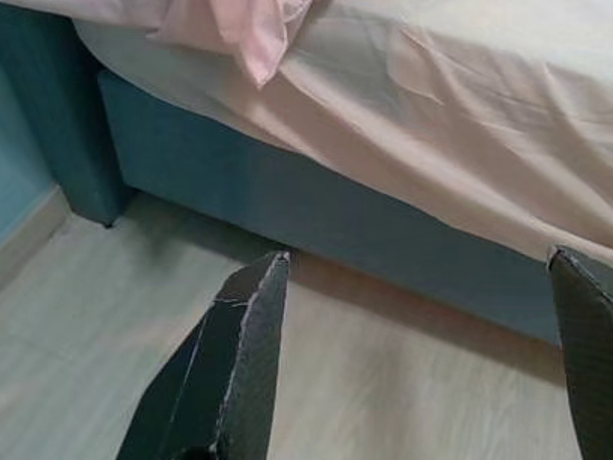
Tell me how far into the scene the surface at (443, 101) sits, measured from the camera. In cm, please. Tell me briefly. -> 52.8 centimeters or so.
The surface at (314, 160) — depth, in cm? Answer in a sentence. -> The surface at (314, 160) sits about 62.4 centimeters away.
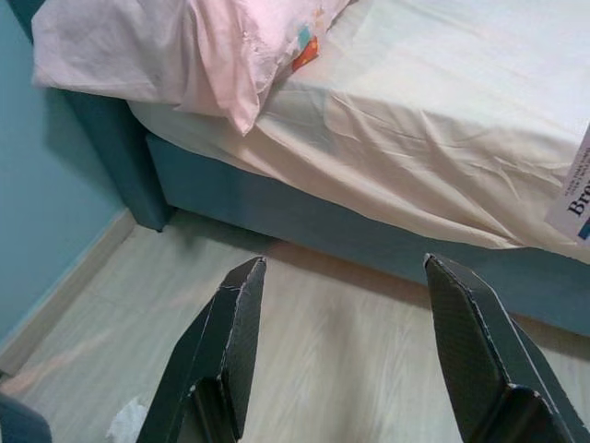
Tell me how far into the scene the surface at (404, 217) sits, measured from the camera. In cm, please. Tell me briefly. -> 58.0 centimeters or so.
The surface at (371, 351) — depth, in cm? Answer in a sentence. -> The surface at (371, 351) sits about 76.0 centimeters away.
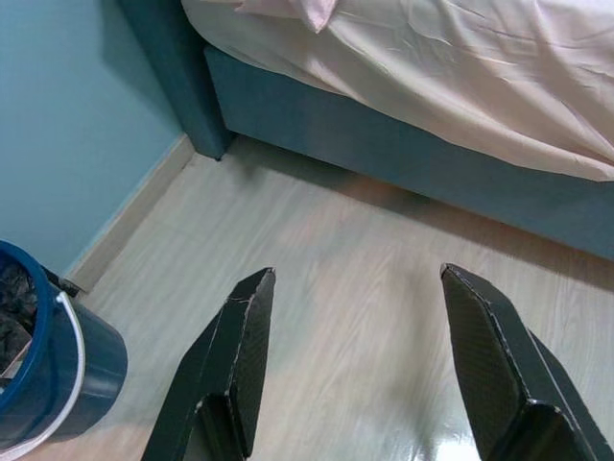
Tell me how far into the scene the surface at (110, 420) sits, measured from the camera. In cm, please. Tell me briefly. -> 66.0 centimeters or so.
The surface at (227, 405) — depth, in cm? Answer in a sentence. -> The surface at (227, 405) sits about 6.8 centimeters away.
